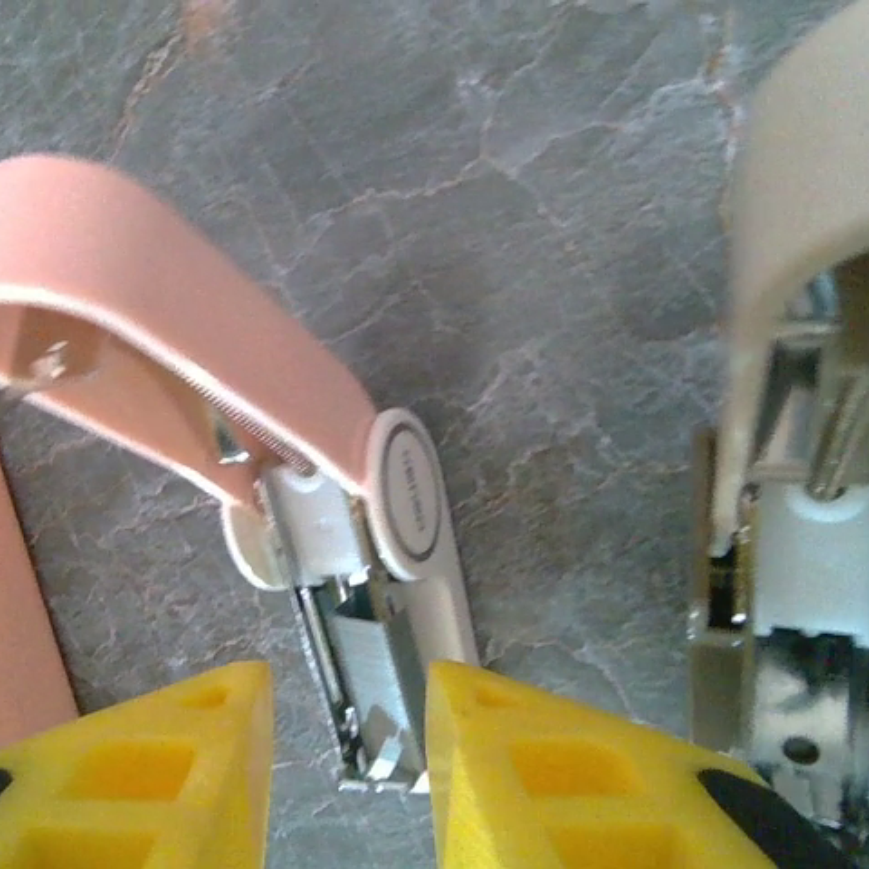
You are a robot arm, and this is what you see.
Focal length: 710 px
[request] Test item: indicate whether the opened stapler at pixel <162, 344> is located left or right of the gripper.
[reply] left
